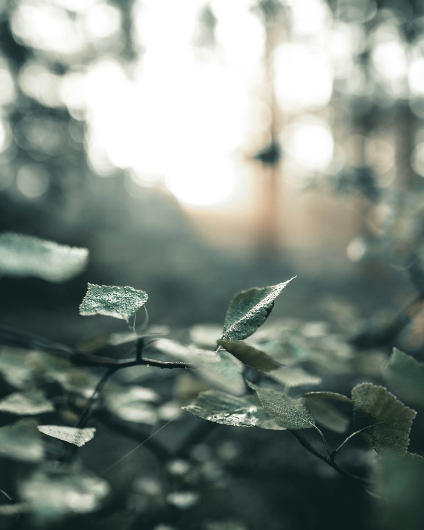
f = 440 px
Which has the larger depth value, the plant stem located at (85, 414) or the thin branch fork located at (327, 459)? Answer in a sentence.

In terms of distance to the camera, between the plant stem located at (85, 414) and the thin branch fork located at (327, 459) the larger belongs to the plant stem.

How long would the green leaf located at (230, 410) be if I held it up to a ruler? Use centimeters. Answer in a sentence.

End to end, the green leaf located at (230, 410) spans about 5.0 centimeters.

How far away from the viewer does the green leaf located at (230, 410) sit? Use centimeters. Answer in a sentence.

In camera coordinates, the green leaf located at (230, 410) has a depth of 21.5 centimeters.

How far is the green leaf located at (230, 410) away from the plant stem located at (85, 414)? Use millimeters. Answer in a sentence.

A string stretched from the green leaf located at (230, 410) to the plant stem located at (85, 414) would measure 91 millimeters.

